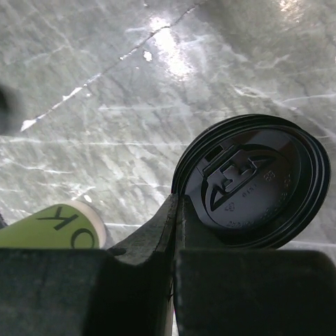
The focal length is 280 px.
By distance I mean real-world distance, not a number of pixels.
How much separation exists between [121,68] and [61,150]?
3.94 inches

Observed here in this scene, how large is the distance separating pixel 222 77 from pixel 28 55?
166 millimetres

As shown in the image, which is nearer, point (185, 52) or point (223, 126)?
point (223, 126)

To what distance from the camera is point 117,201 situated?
0.828ft

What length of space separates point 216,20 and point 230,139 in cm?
8.0

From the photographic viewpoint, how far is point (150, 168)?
0.226 m

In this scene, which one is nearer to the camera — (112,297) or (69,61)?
(112,297)

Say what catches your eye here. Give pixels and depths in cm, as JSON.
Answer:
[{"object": "black lid", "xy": [254, 182], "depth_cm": 16.3}]

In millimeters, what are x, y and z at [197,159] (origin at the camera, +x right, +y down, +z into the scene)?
(16, -4, 145)

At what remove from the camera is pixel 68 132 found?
0.248m

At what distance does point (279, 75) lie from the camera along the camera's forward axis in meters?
0.164

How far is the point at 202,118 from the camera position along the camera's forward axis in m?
0.194

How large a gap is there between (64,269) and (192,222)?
72 mm

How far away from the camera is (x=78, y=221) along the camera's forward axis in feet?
0.805

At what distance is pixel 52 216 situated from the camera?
0.237m

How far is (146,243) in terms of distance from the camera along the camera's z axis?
0.274ft

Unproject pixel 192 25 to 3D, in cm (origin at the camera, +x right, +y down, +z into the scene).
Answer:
(1.6, -9.2, 17.5)

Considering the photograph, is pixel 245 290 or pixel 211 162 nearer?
pixel 245 290
